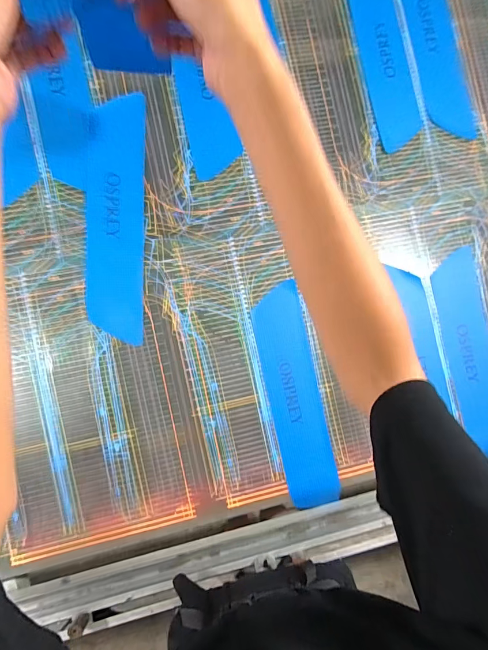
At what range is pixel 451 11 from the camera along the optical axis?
83.1 centimetres

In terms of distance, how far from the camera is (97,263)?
70.5 cm

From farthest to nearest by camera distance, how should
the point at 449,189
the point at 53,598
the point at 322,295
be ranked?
the point at 449,189
the point at 53,598
the point at 322,295

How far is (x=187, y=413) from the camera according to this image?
26.35 inches

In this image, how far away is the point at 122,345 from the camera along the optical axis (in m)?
0.684

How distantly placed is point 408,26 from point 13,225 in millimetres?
940

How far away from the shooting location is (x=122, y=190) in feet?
2.413

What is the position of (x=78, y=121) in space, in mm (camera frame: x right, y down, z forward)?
(-320, -392, 757)

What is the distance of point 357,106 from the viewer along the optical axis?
0.782 metres

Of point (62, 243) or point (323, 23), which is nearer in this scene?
point (62, 243)

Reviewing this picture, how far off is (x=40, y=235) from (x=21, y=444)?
0.395 m

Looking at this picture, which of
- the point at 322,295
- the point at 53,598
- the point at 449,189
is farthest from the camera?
the point at 449,189

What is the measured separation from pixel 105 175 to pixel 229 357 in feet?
1.426

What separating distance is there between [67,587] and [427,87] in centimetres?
127.6

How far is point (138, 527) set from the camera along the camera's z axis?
25.01 inches

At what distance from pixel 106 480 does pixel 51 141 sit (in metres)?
0.666

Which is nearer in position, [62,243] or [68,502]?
[68,502]

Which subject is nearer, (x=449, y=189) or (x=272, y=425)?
(x=272, y=425)

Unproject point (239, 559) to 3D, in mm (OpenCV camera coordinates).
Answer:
(-7, 457, 623)

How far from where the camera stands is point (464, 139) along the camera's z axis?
783 millimetres

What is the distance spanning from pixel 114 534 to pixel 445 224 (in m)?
0.937

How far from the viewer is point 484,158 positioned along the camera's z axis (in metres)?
0.777

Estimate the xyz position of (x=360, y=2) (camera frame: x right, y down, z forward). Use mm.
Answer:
(263, -701, 812)
